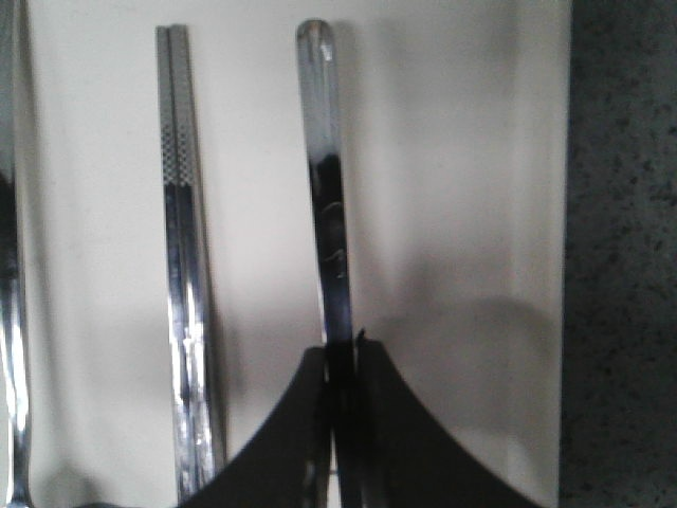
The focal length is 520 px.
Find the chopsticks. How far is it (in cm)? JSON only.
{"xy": [182, 266], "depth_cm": 13.7}
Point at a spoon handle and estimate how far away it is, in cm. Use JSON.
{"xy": [323, 159], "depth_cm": 11.4}
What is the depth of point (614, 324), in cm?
12.9
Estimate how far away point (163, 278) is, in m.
0.140
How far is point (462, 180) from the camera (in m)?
0.130
